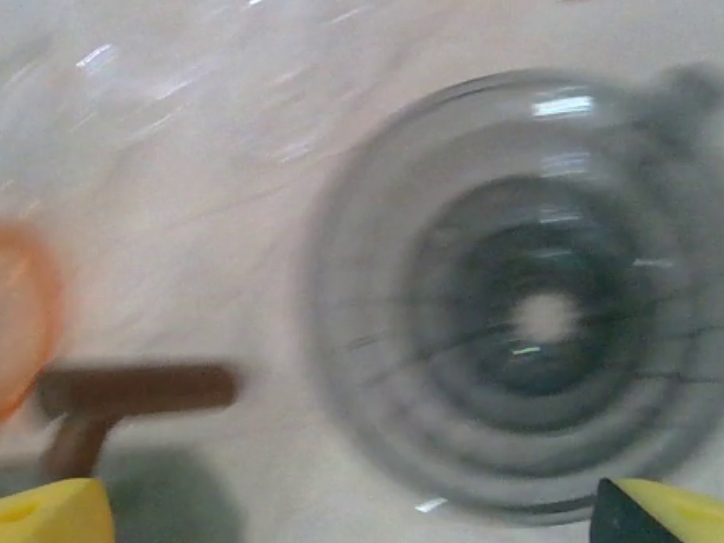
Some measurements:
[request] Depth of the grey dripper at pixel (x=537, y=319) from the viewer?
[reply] Approx. 226 mm
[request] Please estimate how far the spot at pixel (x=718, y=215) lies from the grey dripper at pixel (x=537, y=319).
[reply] Approx. 67 mm
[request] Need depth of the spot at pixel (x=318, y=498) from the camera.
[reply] Approx. 246 mm
